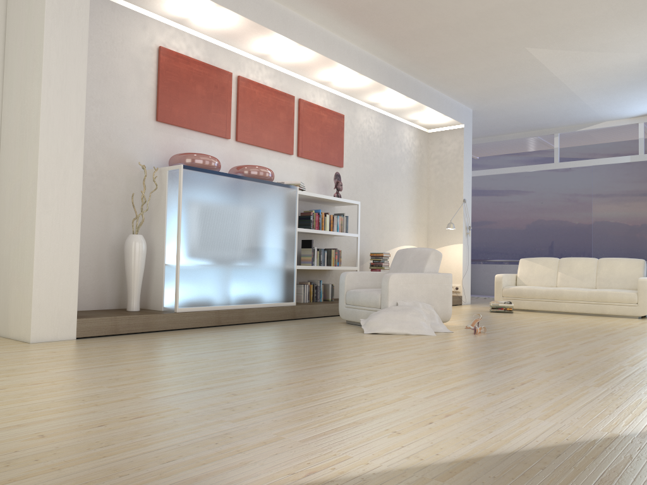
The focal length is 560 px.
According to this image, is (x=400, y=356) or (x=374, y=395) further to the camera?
(x=400, y=356)

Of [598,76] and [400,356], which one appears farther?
[598,76]

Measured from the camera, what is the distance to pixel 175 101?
19.7 feet

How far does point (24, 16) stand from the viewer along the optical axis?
4520mm

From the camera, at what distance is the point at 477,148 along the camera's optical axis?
1324 cm

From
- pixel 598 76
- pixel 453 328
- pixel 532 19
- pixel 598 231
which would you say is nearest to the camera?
pixel 453 328

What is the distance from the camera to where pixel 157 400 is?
2526mm

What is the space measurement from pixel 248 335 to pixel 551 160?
1414 cm

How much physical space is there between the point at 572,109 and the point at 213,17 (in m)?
7.11

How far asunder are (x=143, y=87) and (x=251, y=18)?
136 centimetres

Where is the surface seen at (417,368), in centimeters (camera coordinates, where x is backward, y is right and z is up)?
(-347, 59, -78)

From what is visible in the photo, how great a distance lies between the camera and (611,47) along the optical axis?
7.35 metres

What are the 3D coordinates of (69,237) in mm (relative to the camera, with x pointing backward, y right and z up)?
(-4420, -2001, 37)

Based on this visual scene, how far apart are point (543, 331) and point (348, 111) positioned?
14.5 ft

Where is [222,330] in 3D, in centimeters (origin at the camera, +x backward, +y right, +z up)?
(-527, -95, -83)

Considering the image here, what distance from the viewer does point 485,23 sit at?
22.0ft

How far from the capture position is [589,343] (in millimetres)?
4864

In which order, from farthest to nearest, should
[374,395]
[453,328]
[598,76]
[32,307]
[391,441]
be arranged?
[598,76] > [453,328] > [32,307] > [374,395] > [391,441]

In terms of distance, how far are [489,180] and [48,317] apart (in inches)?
561

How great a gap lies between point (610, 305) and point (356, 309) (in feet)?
13.7

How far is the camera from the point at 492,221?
53.9 ft

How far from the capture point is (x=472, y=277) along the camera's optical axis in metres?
13.7

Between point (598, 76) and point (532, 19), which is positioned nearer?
point (532, 19)
